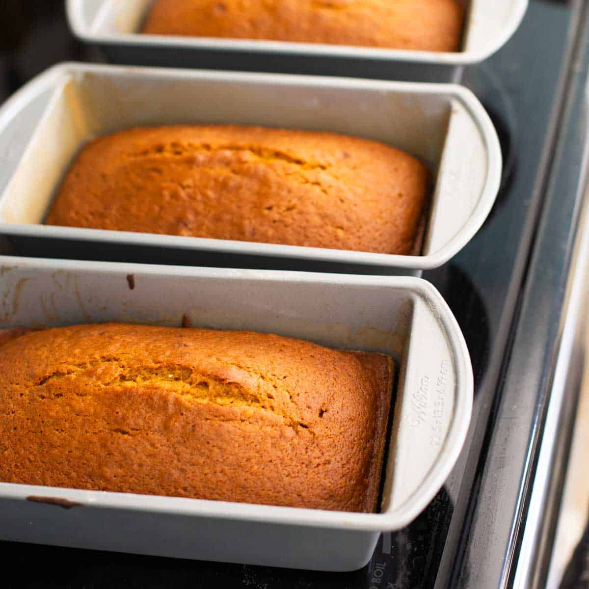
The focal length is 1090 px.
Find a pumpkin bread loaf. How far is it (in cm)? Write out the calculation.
Position in the image: (248, 187)
Edges: (66, 178), (425, 196)
Apparent size = sqrt((425 - 66)^2 + (196 - 178)^2) = 359 px
Physical size: about 20.9 cm
Depth = focal length * physical size / apparent size = 1090 * 20.9 / 359 = 63.5 cm
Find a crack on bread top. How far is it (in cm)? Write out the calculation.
Position in the image: (182, 385)
Edges: (40, 378), (309, 427)
Apparent size = sqrt((309 - 40)^2 + (427 - 378)^2) = 273 px
Physical size: about 13.4 cm
Depth = focal length * physical size / apparent size = 1090 * 13.4 / 273 = 53.5 cm
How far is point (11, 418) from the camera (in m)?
0.536
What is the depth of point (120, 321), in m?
0.583
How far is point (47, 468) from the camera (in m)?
0.520
